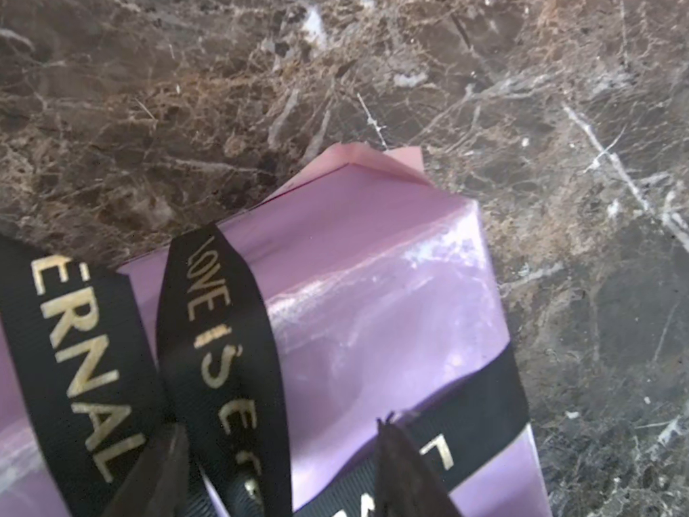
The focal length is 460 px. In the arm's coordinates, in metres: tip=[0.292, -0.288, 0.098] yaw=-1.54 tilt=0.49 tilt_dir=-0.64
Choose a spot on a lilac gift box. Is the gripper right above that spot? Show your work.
Lilac gift box: at (372, 282)
Spot straight below the gripper: (279, 451)
Error right in the image ≈ 0.025 m
Error up in the image ≈ 0.030 m
Image right, in the arm's axes = (cos(yaw), sin(yaw)) = (cos(-1.54), sin(-1.54)) = (0.031, -1.000)
Image up, in the arm's axes = (-sin(yaw), cos(yaw)) = (1.000, 0.031)
Move = error right × image right + error up × image up = 0.025 × (0.031, -1.000) + 0.030 × (1.000, 0.031) = (0.031, -0.024) m
Goal = tip + move = (0.292, -0.288) + (0.031, -0.024) = (0.323, -0.312) m
Distance to move = √(0.031² + (-0.024)²) = 0.039 m
Lined up (within 0.02 m)? 0.039 ≥ 0.02, so no
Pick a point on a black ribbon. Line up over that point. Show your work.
Black ribbon: at (218, 322)
Spot straight below the gripper: (279, 451)
Error right in the image ≈ -0.011 m
Error up in the image ≈ 0.025 m
Image right, in the arm's axes = (cos(yaw), sin(yaw)) = (cos(-1.54), sin(-1.54)) = (0.031, -1.000)
Image up, in the arm's axes = (-sin(yaw), cos(yaw)) = (1.000, 0.031)
Move = error right × image right + error up × image up = -0.011 × (0.031, -1.000) + 0.025 × (1.000, 0.031) = (0.025, 0.012) m
Goal = tip + move = (0.292, -0.288) + (0.025, 0.012) = (0.317, -0.276) m
Distance to move = √(0.025² + 0.012²) = 0.028 m
Lined up before the move (within 0.02 m)? 0.028 ≥ 0.02, so no
